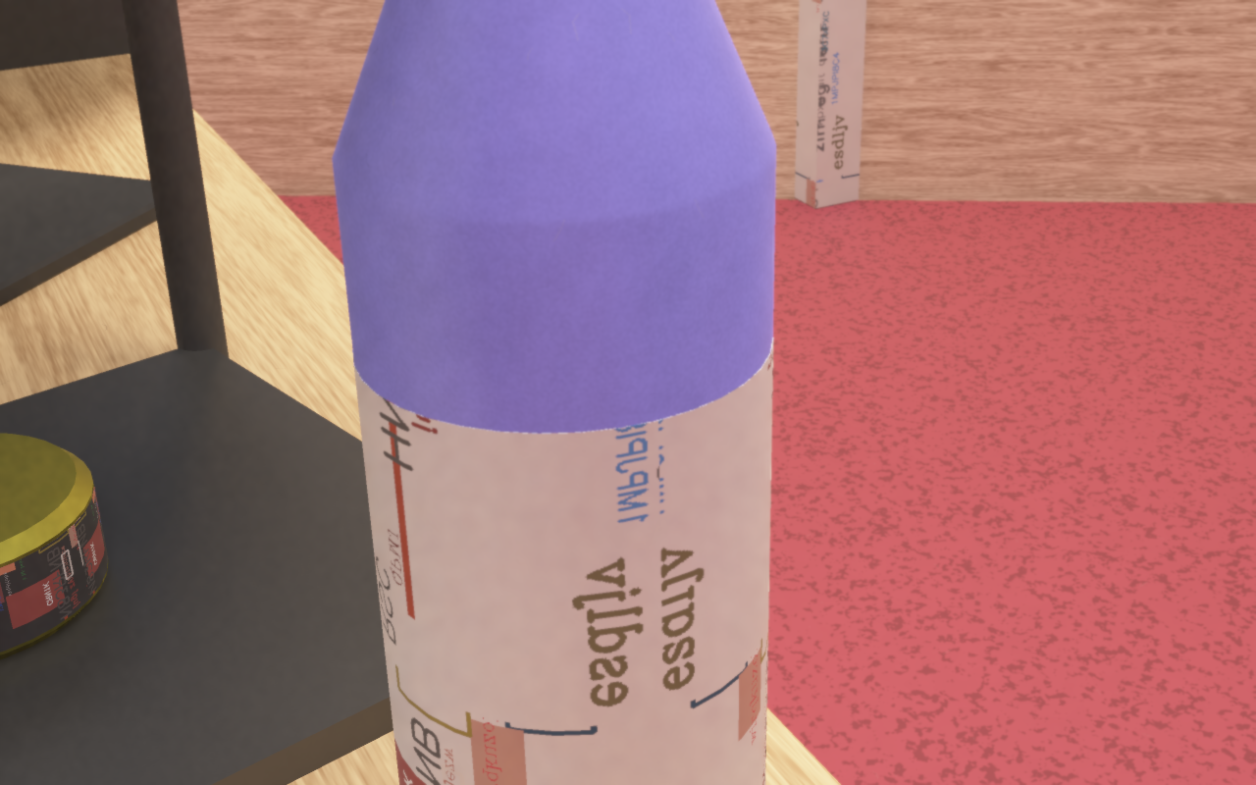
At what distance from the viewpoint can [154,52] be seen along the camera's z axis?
578 mm

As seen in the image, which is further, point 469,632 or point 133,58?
point 133,58

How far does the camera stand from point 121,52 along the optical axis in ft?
3.60

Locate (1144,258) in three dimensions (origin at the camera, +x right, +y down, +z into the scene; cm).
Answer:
(80.3, -20.8, 251.2)

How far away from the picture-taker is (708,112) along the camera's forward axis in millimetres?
254

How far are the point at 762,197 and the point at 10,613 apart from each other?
0.27 meters

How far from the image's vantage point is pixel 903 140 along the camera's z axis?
2.73m

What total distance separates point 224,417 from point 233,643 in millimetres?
144

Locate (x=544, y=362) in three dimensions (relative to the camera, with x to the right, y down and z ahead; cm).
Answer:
(-1.3, -0.5, 25.5)

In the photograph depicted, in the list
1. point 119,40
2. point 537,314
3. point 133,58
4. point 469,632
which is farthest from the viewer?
point 119,40

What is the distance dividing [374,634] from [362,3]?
2400 mm

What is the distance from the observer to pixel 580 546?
270 mm

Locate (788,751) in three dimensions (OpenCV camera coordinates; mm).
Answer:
(42, 93, 421)

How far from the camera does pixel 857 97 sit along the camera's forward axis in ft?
8.83

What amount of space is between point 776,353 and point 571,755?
1.96 metres

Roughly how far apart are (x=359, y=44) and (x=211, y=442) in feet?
7.50

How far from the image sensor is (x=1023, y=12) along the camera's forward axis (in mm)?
2620

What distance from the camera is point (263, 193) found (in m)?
0.83

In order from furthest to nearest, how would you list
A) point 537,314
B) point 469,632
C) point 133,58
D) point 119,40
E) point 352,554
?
1. point 119,40
2. point 133,58
3. point 352,554
4. point 469,632
5. point 537,314

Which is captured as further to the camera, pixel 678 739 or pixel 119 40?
pixel 119 40

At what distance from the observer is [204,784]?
1.304ft

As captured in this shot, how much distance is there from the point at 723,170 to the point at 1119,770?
129.9 cm
